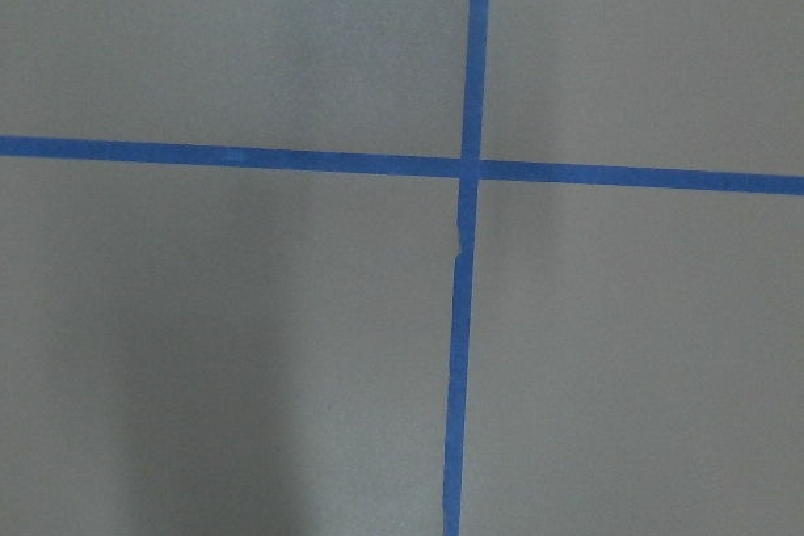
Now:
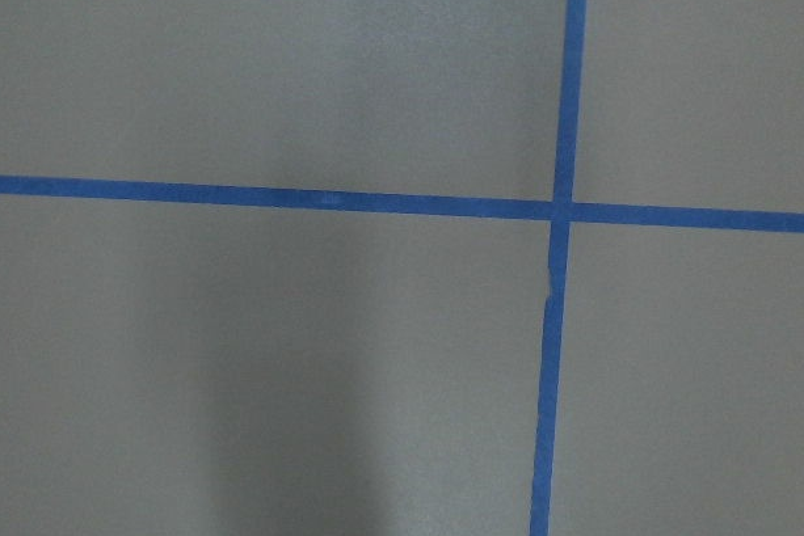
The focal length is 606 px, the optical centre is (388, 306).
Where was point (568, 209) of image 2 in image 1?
[476, 166]
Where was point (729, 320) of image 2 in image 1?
[633, 276]
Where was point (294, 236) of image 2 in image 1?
[198, 194]
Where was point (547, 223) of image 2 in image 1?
[456, 181]
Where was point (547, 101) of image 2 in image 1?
[454, 58]
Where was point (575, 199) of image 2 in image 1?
[483, 157]
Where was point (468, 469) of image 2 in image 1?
[382, 430]
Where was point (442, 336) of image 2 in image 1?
[353, 295]
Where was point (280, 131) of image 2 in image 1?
[181, 85]
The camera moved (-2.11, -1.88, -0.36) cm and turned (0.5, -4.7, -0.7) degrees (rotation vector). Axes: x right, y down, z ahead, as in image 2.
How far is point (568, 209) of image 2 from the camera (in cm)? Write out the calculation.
Match in image 1: (476, 166)
Lens distortion: small
Without the rotation = (476, 166) rotated by (-0.5, 4.7, 0.7) degrees = (529, 171)
Parallax in x = 529 − 568 = -39 px
Pixels from centre = 529 − 388 = 141 px
Depth = (focal length × move right − pixels from centre × move ahead) ÷ parallax = (606 × (-2.11) − 141 × (-0.36)) ÷ (-39) = (-1278.66 − (-50.76)) ÷ (-39) = -1227.9 ÷ (-39) = 31.5 cm
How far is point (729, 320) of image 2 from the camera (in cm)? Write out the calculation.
Match in image 1: (633, 276)
Lens distortion: small
Without the rotation = (633, 276) rotated by (-0.5, 4.7, 0.7) degrees = (693, 284)
Parallax in x = 693 − 729 = -36 px
Pixels from centre = 693 − 388 = 305 px
Depth = (focal length × move right − pixels from centre × move ahead) ÷ parallax = (606 × (-2.11) − 305 × (-0.36)) ÷ (-36) = (-1278.66 − (-109.8)) ÷ (-36) = -1168.86 ÷ (-36) = 32.5 cm
